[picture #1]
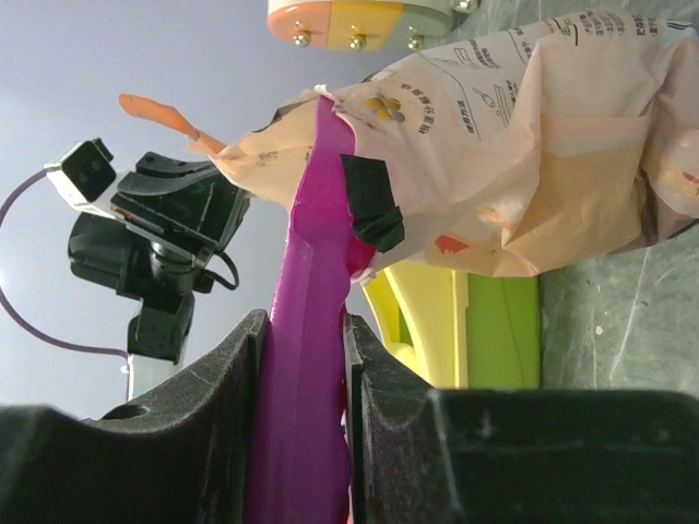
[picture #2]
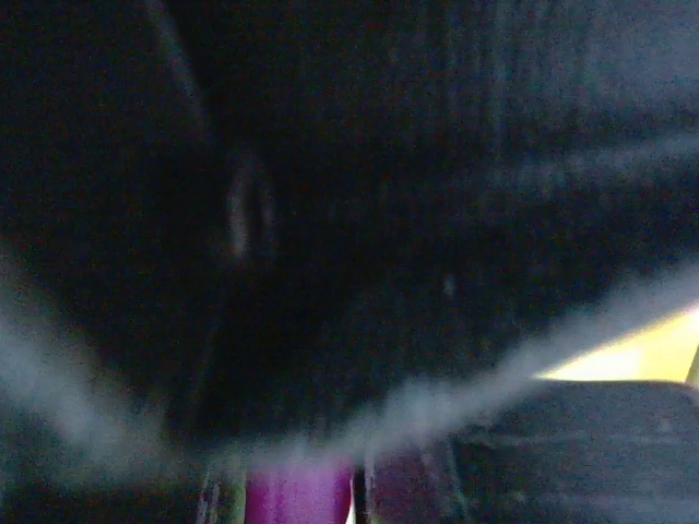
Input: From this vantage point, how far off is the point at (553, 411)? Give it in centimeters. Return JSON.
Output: {"result_cm": 3.4}
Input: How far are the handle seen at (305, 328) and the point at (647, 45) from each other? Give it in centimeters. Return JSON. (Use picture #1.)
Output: {"result_cm": 19.8}
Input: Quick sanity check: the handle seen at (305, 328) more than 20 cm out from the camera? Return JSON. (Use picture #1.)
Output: {"result": false}
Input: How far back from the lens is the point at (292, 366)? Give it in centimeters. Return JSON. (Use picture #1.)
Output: {"result_cm": 11.8}
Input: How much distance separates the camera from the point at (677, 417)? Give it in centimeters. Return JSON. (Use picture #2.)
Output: {"result_cm": 3.5}
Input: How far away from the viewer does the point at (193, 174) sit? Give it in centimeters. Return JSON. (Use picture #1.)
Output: {"result_cm": 37.7}
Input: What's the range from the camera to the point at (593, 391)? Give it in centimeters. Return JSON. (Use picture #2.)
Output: {"result_cm": 3.6}
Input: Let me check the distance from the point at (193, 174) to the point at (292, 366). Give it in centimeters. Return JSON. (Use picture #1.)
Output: {"result_cm": 29.8}
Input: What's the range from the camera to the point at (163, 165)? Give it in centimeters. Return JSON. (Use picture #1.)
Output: {"result_cm": 40.0}
